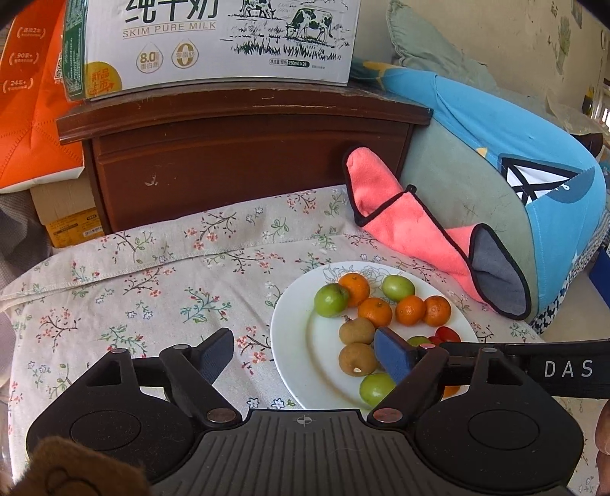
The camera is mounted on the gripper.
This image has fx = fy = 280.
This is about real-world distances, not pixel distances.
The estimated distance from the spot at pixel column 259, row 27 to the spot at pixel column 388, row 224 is 31 cm.
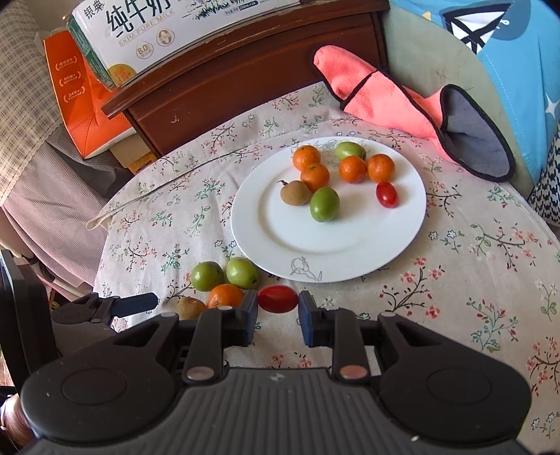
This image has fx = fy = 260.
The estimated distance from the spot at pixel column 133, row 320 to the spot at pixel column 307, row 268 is 21 cm.
